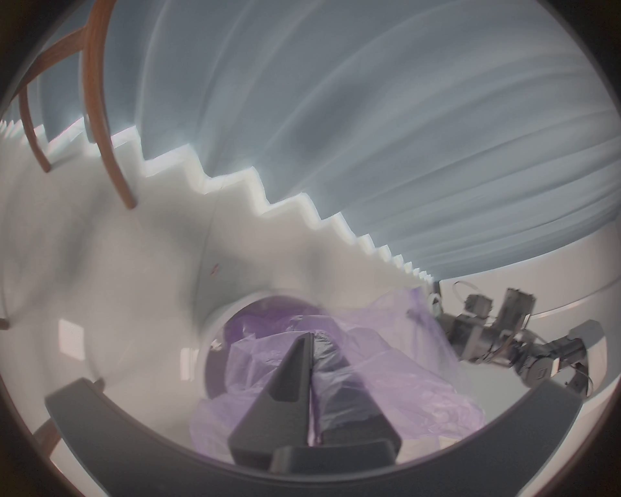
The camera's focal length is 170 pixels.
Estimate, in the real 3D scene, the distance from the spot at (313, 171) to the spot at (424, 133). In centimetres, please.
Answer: about 29.4 cm
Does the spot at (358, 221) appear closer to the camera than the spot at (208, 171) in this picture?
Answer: nope
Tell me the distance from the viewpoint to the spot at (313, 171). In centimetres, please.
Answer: about 38.3 cm
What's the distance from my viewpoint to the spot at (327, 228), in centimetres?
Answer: about 69.9 cm
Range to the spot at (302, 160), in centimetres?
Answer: about 38.2 cm
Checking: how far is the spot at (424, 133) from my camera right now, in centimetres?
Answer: about 30.3 cm
